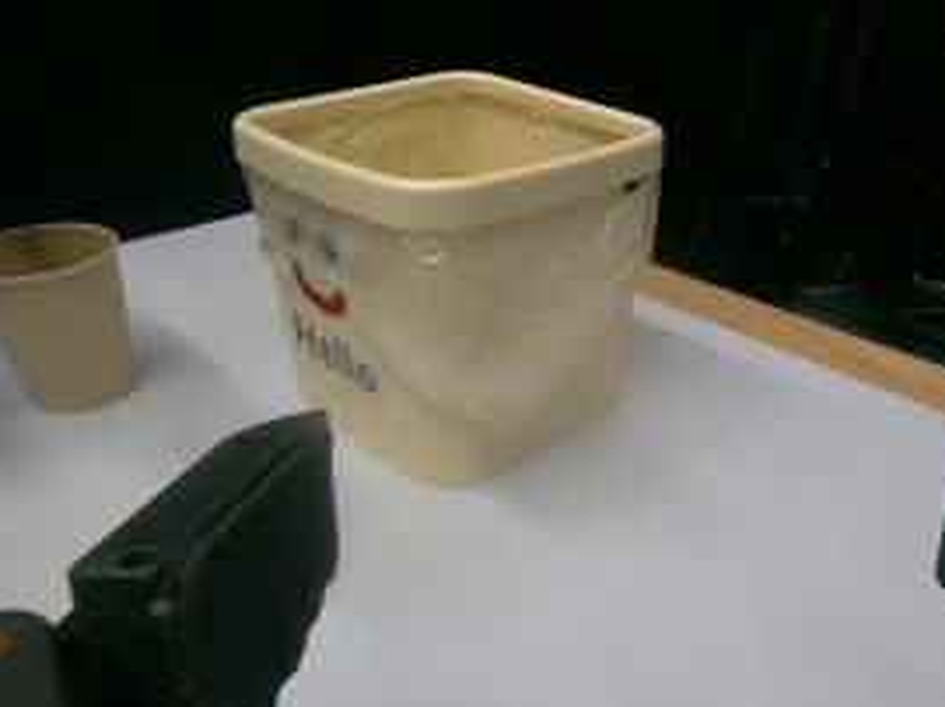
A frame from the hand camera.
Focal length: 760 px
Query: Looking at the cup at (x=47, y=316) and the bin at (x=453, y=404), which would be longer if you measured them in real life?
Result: The bin.
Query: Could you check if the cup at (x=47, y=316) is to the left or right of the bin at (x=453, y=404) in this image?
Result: Left.
